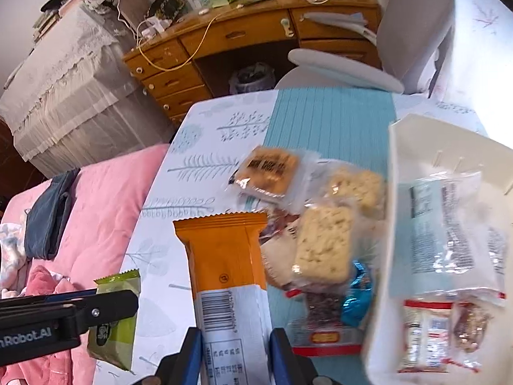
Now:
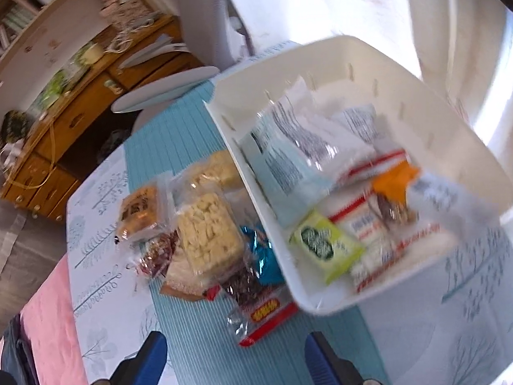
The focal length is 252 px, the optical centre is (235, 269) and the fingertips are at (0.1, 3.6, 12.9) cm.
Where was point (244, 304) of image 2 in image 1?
[313, 322]
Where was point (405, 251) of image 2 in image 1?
[446, 368]
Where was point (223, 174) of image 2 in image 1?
[365, 198]
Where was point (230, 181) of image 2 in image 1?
[366, 208]
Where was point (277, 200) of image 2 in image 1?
[402, 269]
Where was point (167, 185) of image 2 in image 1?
[309, 165]
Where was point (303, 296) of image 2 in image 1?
[376, 368]
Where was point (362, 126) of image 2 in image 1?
[493, 253]
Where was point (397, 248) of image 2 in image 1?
[443, 360]
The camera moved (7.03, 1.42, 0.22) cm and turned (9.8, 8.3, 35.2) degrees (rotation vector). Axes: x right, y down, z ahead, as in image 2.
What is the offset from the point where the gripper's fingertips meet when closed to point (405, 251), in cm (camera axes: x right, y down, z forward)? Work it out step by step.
Same point in image 1: (446, 368)
Lens distortion: too large to triangulate
Depth: about 21.1 cm
Right of the camera: about 17.0 cm
Down from the camera: about -1.8 cm
Offset = (right, down, depth) - fingertips = (17.0, -1.8, 21.1) - (0.1, 3.6, 12.9) = (16.9, -5.4, 8.2) cm
If I closed now, would that point be between the fingertips? no
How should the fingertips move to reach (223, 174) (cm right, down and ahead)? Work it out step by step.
Same point in image 1: (365, 198)
Lens distortion: too large to triangulate
Depth: about 30.0 cm
Right of the camera: about -1.5 cm
Down from the camera: about -11.8 cm
Offset = (right, down, depth) - fingertips = (-1.5, -11.8, 30.0) - (0.1, 3.6, 12.9) = (-1.6, -15.4, 17.1) cm
If I closed now, would that point be between the fingertips? no
